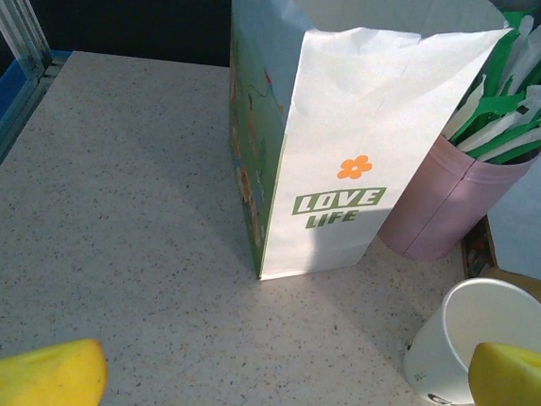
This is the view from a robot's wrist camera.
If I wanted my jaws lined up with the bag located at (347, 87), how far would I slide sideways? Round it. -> 3 cm to the right
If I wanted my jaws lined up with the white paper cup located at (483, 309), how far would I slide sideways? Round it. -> 16 cm to the right
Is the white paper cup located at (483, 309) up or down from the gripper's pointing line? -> down
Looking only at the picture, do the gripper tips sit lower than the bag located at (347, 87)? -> yes
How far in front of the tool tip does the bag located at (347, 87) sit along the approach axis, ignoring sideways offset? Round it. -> 14 cm
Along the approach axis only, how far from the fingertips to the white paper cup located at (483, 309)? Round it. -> 17 cm
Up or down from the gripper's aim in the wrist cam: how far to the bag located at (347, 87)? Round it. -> 5 cm up
